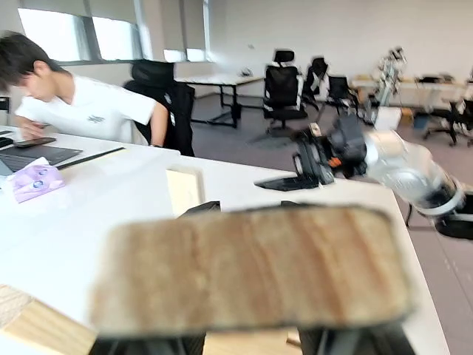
Hey, how wide's the purple tissue pack near column 38, row 179 (m)?
Answer:
About 0.082 metres.
camera to the purple tissue pack near column 38, row 179 distance pls
Use m.
Answer:
About 0.608 metres.
